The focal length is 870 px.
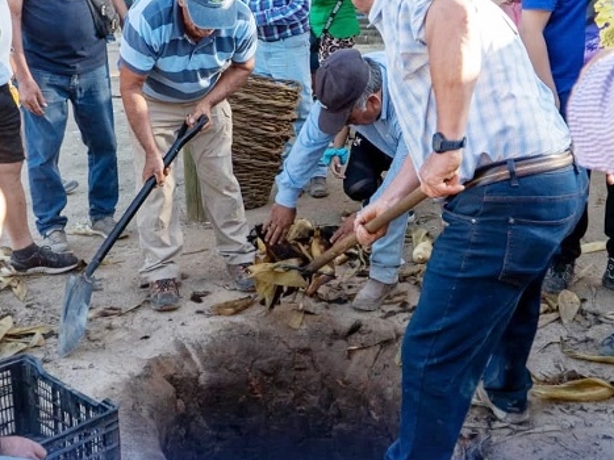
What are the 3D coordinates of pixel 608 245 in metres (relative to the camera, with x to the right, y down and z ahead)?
(1.59, 0.08, 4.58)

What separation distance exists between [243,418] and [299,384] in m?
0.33

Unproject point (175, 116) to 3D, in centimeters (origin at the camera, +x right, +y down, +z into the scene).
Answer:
(-71, -62, 469)

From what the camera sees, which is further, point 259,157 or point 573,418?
point 259,157

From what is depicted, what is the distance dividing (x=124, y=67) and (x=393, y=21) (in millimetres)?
2104

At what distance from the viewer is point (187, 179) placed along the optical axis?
5.59 metres

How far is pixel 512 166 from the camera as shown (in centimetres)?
256

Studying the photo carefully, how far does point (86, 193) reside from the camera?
6.34 meters

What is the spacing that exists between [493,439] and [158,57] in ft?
8.07

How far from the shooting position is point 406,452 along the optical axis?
9.35 feet

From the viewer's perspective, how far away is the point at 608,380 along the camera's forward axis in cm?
376

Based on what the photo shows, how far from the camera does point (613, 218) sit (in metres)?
4.33

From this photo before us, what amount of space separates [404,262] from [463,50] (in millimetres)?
2720

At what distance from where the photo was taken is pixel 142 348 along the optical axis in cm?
416

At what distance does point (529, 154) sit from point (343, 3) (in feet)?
16.2

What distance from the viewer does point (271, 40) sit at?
20.4ft

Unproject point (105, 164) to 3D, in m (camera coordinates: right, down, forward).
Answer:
(-1.29, -0.42, 5.57)

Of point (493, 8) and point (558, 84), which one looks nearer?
point (493, 8)

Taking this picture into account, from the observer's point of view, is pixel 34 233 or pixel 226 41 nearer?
pixel 226 41

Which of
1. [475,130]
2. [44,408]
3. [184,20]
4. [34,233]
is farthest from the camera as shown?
[34,233]

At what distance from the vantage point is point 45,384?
10.6 feet

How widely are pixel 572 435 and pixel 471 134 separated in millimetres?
1448

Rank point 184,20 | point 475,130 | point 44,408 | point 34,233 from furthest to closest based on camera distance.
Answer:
1. point 34,233
2. point 184,20
3. point 44,408
4. point 475,130
